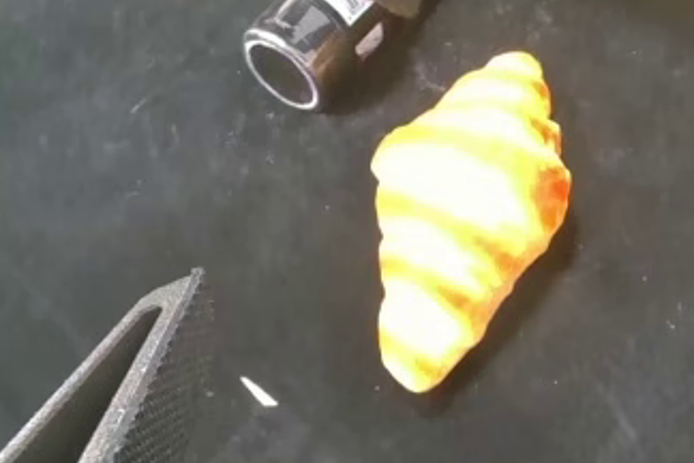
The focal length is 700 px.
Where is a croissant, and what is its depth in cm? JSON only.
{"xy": [463, 221], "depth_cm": 27.1}
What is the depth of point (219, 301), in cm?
33.7
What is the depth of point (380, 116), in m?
0.342
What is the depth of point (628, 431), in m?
0.274
